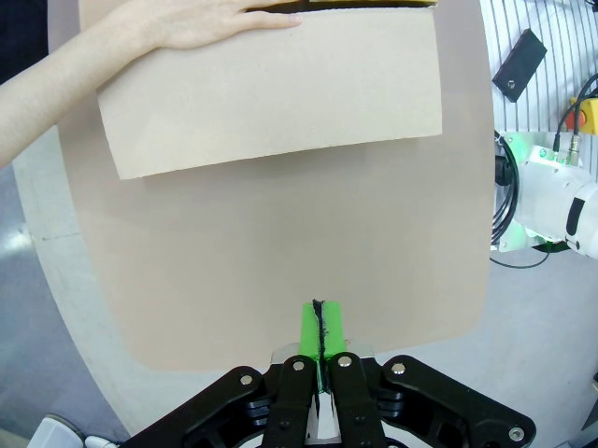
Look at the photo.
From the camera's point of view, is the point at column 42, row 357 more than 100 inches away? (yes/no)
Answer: No.
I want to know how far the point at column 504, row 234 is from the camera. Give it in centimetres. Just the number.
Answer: 58.7
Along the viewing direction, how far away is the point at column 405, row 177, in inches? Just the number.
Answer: 16.5
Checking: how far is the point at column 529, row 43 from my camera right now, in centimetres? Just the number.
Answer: 44.7
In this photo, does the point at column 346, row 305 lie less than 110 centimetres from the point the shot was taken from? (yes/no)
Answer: Yes.
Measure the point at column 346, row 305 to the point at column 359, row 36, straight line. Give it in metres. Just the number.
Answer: 0.357
